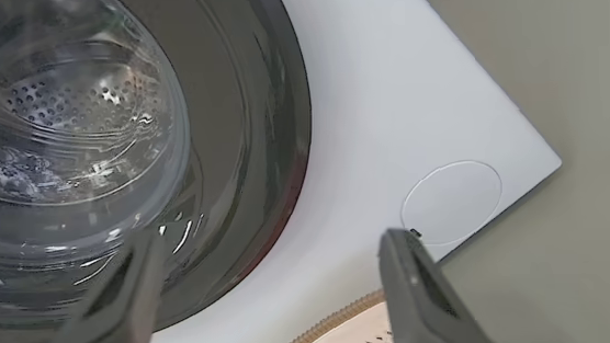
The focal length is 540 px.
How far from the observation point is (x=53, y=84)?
0.43 meters

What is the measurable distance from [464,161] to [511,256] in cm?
10.4

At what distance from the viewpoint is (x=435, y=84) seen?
47.3cm

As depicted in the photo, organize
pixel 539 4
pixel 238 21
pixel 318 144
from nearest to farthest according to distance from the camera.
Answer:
1. pixel 238 21
2. pixel 318 144
3. pixel 539 4

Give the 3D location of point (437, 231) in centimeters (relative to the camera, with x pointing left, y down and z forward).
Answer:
(-13.5, 6.3, 57.4)

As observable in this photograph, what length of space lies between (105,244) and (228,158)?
153 millimetres

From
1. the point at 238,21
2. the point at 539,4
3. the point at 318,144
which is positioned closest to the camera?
the point at 238,21

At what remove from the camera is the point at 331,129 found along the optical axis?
471 mm

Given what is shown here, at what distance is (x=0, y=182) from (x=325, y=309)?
35.5 centimetres

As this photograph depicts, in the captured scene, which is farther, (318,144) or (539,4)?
(539,4)

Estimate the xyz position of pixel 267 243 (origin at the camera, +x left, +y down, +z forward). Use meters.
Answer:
(0.035, 0.066, 0.488)

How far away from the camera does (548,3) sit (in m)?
0.68

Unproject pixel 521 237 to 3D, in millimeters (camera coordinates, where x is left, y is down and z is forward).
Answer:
(-208, 65, 543)

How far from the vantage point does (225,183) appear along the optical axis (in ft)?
1.45

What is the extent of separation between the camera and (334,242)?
550 mm

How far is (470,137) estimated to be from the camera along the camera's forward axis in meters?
0.51

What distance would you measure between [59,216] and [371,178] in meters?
0.29

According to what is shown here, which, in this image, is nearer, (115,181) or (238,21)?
(238,21)

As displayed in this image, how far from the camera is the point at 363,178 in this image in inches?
20.12

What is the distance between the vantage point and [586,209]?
0.51m

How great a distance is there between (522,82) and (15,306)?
1.925 feet

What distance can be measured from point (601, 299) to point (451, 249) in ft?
0.53

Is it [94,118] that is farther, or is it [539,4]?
[539,4]
